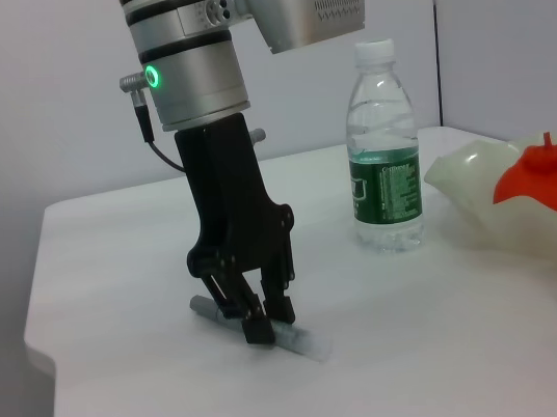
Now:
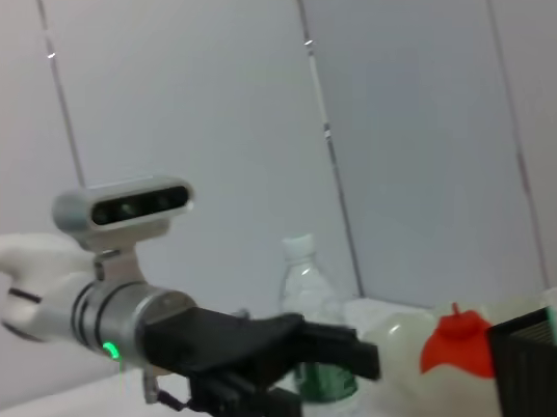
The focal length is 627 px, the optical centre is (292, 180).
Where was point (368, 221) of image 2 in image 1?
[460, 42]
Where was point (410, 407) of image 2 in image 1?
[477, 237]
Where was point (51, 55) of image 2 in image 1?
out of view
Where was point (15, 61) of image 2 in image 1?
out of view
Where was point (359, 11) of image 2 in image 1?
out of view
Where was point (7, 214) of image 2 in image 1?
[75, 0]
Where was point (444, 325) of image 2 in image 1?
[530, 155]
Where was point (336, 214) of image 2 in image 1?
[425, 32]
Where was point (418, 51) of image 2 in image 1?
out of view
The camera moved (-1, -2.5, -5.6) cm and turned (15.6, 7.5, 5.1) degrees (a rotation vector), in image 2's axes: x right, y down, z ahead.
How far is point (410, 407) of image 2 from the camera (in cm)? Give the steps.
Same point in image 1: (477, 237)
Lens distortion: small
With the camera's turn undone = (477, 237) rotated by (-15.6, -7.5, -5.1) degrees = (411, 399)
Disparity in y = 399 - 407 = -8 px, too small to triangulate
Depth ~ 59.3 cm
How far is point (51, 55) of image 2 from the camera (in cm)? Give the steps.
Same point in image 1: out of view, so can't triangulate
Depth ~ 87.3 cm
